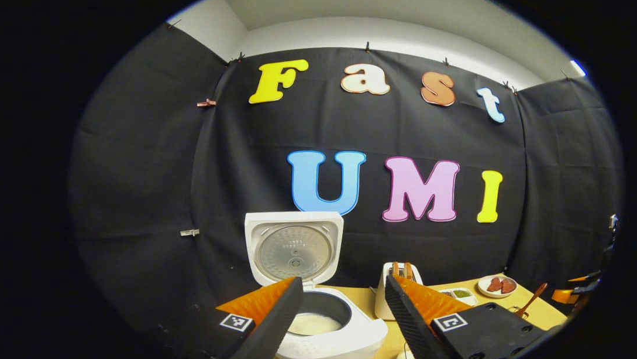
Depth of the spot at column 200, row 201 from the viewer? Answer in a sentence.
Relative to the camera, the spot at column 200, row 201 sits at a depth of 79.4 cm.
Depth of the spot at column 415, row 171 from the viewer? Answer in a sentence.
Relative to the camera, the spot at column 415, row 171 sits at a depth of 69.3 cm.
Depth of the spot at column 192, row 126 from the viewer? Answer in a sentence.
Relative to the camera, the spot at column 192, row 126 sits at a depth of 76.2 cm.
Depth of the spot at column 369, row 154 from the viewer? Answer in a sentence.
Relative to the camera, the spot at column 369, row 154 sits at a depth of 73.6 cm.
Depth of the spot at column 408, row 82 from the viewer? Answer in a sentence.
Relative to the camera, the spot at column 408, row 82 sits at a depth of 71.3 cm.
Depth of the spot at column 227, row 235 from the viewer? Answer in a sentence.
Relative to the camera, the spot at column 227, row 235 sits at a depth of 80.4 cm.
